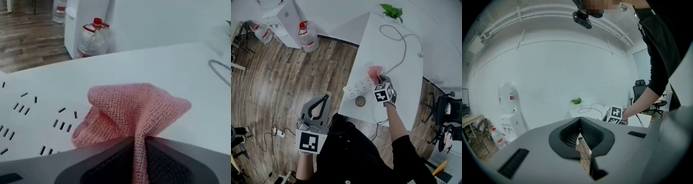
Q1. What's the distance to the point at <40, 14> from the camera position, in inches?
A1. 70.4 in

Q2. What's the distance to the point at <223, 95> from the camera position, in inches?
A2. 10.4 in

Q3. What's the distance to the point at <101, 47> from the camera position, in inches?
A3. 41.3 in

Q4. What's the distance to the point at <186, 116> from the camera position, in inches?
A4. 7.9 in

